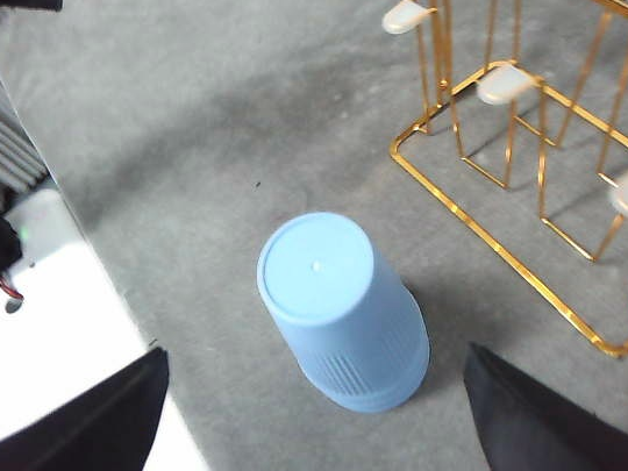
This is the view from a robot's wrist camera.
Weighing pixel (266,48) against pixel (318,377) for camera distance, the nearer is pixel (318,377).
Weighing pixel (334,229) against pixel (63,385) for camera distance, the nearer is pixel (334,229).
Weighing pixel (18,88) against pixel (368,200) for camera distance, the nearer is pixel (368,200).
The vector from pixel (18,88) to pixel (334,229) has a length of 55.3 cm.
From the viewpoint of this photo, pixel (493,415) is 10.5 cm away.
